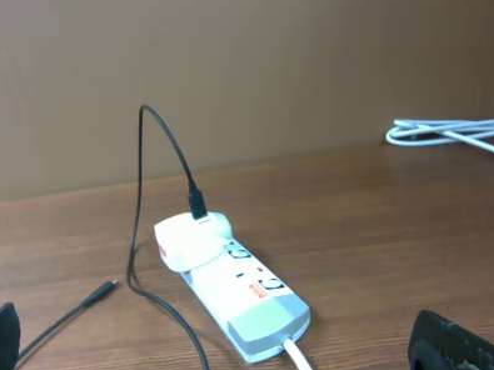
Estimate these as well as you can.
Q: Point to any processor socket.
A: I can't spot any processor socket.
